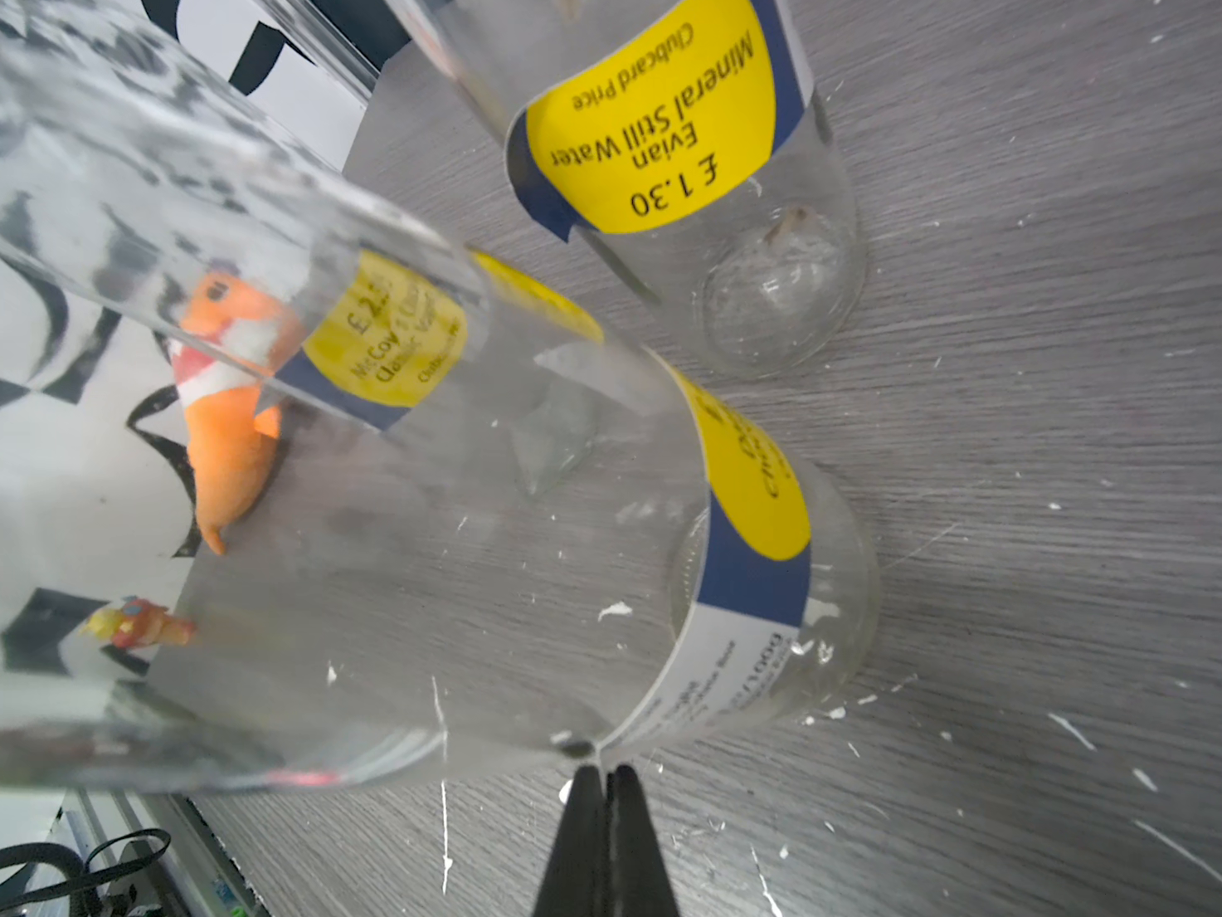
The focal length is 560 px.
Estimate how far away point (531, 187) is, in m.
0.127
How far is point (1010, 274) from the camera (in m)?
0.164
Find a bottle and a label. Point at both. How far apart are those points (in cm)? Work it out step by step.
Bottle: at (637, 80), depth ~ 10.5 cm
Label: at (637, 142), depth ~ 11.4 cm
Gap across the image ~ 0.6 cm
Depth gap = 11.4 - 10.5 = 0.9 cm
Straight-line distance = sqrt(gap across the image**2 + depth gap**2) = sqrt(0.6**2 + 0.9**2) = 1.1 cm
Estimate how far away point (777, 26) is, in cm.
11.3
